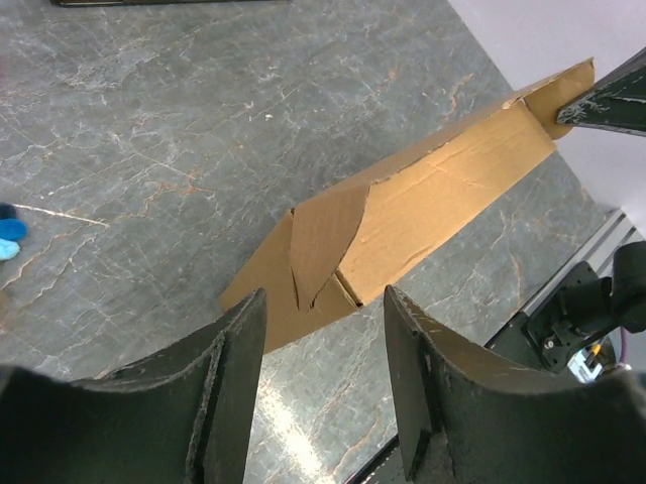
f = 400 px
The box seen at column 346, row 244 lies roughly 23 millimetres from the fingertips.
